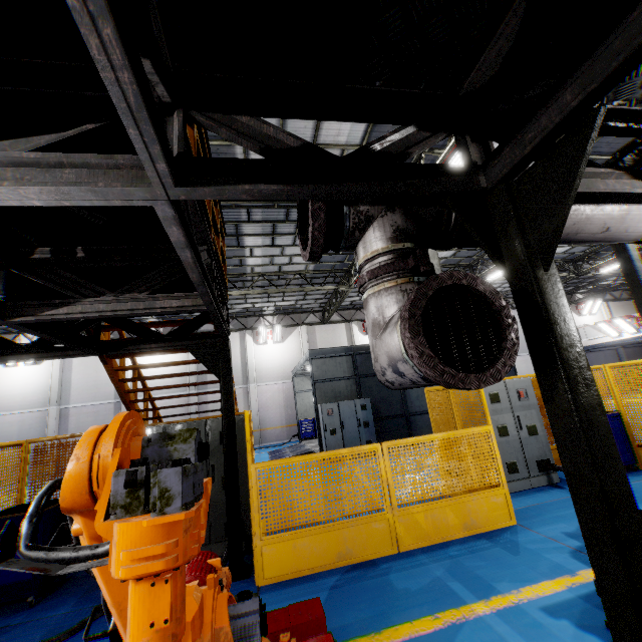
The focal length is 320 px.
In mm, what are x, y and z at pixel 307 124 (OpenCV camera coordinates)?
(-350, -5074, 8305)

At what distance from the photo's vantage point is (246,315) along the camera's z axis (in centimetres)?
2367

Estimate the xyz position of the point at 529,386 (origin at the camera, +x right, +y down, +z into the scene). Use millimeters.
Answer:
(4633, 1462, 7145)

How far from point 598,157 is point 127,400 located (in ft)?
52.6

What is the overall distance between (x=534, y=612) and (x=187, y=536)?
390 centimetres

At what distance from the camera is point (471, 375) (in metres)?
1.49

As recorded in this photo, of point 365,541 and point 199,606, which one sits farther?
point 365,541

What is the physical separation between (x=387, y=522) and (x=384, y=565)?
531 millimetres

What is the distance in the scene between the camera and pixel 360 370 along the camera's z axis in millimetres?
14172

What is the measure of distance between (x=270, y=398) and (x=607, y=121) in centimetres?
2184

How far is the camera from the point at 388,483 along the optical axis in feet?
15.9

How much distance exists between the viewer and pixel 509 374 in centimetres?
1545

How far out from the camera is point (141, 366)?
6332 millimetres

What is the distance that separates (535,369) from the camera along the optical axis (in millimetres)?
1870

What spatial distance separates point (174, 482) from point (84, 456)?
45cm

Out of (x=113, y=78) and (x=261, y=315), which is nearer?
(x=113, y=78)

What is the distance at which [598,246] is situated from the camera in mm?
19219

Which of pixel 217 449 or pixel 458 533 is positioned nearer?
pixel 458 533

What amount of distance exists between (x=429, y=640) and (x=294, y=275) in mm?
15188

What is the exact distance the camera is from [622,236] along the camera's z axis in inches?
106

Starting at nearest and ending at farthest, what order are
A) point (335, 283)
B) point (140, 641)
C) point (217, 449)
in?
point (140, 641) < point (217, 449) < point (335, 283)

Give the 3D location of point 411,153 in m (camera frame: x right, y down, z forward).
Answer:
(0.59, -1.09, 2.09)

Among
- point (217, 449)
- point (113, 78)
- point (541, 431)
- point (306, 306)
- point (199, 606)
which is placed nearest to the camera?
point (113, 78)
